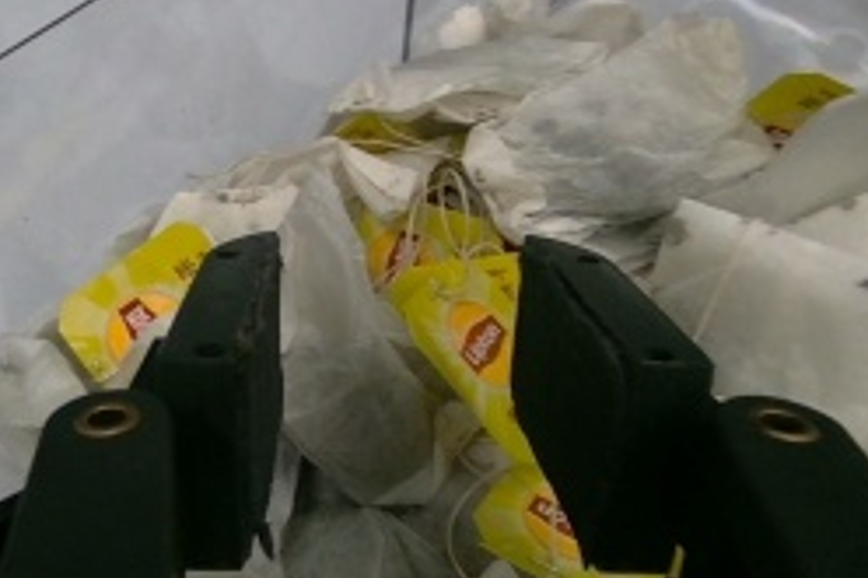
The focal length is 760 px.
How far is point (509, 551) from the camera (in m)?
0.112
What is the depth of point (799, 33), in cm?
24.9
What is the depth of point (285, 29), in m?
0.257
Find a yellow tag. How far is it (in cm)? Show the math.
Position in the image: (120, 303)
Edges: (76, 351), (194, 226)
Size in pixels = √((194 - 76)² + (351 - 226)²) = 172 px
True size ≈ 3.0 cm
Distance from the camera = focal length × true size / size in pixels = 760 × 3.0 / 172 = 13.3 cm
